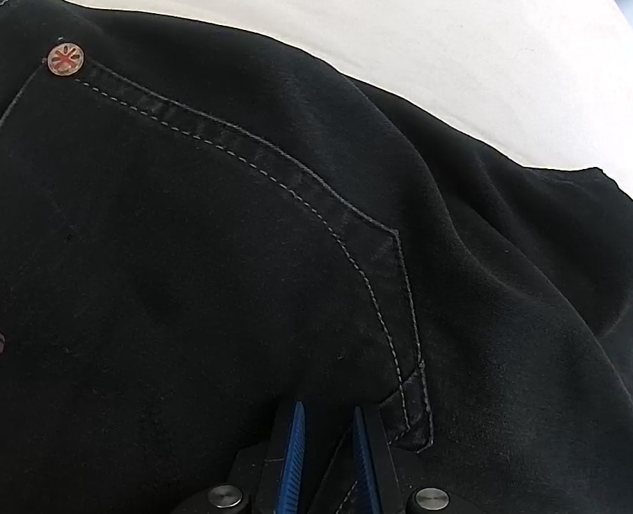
Query: For the point at (x=185, y=131) and the point at (x=394, y=164), which is farther from the camera?
Result: the point at (x=394, y=164)
Query: Estimate the real-world distance between the point at (x=150, y=88) and the point at (x=94, y=49). [inches] Round it.
Result: 1 in
Query: How far away from the viewer does the point at (x=408, y=362) sit? [inches] Round it.
Result: 5 in
Query: The point at (x=350, y=307): less than 12 in from camera? Return a boolean.
Result: true
Query: How much distance separates the camera from the point at (x=468, y=432)? [inches] Round it.
Result: 5 in
Query: So how far away from us is the point at (x=94, y=49) in this picture? [inches] Round it.
Result: 5 in
